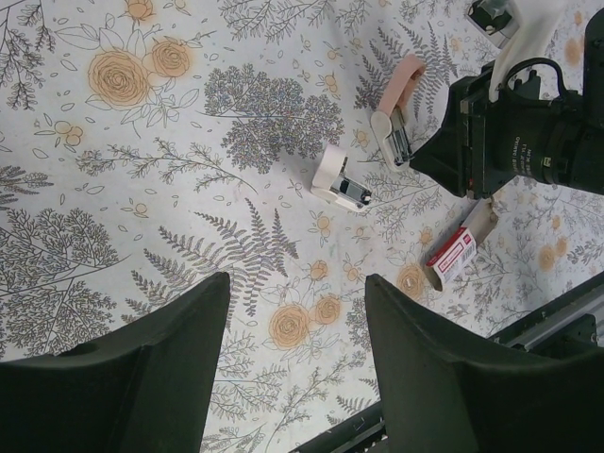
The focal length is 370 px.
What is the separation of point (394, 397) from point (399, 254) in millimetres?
295

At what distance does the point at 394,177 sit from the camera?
1.250ft

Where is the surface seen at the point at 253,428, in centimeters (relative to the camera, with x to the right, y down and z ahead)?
(-4.4, 17.1, 31.6)

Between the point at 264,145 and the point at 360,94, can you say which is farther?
the point at 360,94

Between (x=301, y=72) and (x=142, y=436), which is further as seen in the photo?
(x=301, y=72)

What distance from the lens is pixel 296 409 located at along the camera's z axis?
0.336m

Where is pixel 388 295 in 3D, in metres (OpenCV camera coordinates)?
(0.026, 0.020, 0.112)

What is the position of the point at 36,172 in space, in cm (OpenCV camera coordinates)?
(-17.6, -3.9, 23.8)

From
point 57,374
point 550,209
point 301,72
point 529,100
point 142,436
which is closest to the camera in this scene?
point 57,374

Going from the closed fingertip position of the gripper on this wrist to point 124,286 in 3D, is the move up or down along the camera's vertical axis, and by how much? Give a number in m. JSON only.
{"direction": "down", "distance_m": 0.021}

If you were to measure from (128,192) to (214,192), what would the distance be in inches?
2.48

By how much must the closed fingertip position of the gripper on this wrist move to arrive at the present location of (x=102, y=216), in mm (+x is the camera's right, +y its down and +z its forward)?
(-138, -29, 108)

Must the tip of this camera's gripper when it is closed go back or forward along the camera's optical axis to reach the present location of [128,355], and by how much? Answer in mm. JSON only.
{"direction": "back", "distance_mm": 82}

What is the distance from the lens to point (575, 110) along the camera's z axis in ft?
0.787

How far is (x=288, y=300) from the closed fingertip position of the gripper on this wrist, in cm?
18.4

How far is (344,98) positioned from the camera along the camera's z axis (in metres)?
0.349

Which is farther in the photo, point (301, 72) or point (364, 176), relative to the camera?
point (364, 176)

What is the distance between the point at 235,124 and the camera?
0.300 m

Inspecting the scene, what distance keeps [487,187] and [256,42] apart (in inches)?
8.91

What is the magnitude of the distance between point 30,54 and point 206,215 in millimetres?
153

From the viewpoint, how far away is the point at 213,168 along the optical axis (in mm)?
293

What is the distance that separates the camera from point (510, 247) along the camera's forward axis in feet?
1.566

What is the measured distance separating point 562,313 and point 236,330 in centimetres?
50.8

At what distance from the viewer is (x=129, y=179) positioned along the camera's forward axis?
0.868 feet

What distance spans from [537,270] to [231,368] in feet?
1.447

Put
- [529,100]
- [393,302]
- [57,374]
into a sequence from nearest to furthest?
[57,374], [393,302], [529,100]

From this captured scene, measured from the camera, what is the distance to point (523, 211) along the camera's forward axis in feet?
1.602
